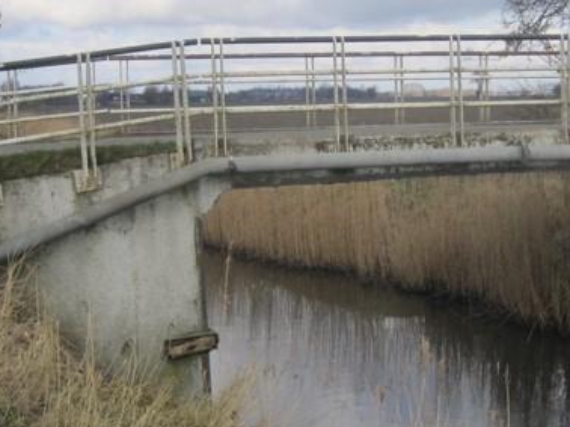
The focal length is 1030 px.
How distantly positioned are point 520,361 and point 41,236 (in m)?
8.46

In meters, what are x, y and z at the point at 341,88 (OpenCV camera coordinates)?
(0.56, -1.24, 10.12)

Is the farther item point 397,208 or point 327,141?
point 397,208

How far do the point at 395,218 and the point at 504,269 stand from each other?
2907mm

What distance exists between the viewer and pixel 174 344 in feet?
32.5

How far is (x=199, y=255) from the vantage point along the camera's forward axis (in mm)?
9943

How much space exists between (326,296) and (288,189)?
260cm

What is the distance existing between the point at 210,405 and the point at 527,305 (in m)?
9.22

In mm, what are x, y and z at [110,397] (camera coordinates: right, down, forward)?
(-1280, 1364, 8019)

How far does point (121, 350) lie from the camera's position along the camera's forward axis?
979 centimetres

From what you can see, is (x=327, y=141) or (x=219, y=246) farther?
(x=219, y=246)

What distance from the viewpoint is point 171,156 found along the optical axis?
968 cm

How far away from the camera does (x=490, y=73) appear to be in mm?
10672

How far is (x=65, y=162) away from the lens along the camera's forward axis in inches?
369

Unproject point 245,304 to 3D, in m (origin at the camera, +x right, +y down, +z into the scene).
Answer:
(-0.69, 1.60, 18.69)

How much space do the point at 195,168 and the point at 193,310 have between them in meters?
1.37

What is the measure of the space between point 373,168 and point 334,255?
1040 centimetres

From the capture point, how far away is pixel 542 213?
16.9 metres

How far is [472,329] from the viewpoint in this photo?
662 inches

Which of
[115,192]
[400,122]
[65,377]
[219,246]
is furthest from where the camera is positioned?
[219,246]

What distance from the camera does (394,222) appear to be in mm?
19652

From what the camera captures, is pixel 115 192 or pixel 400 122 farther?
pixel 400 122

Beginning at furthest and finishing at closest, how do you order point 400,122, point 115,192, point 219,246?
1. point 219,246
2. point 400,122
3. point 115,192
